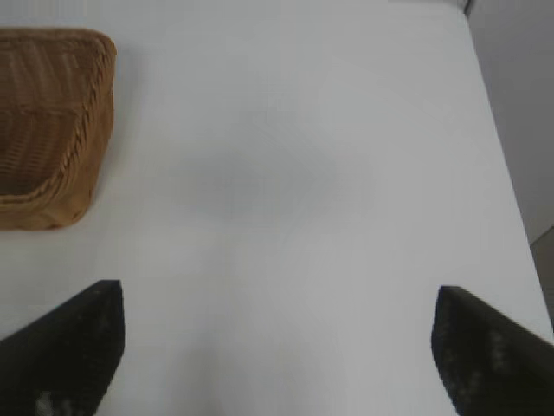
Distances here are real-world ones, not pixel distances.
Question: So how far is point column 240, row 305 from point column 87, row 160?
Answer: 7 in.

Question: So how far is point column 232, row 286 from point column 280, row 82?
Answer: 10 in.

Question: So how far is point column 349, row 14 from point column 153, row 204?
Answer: 14 in.

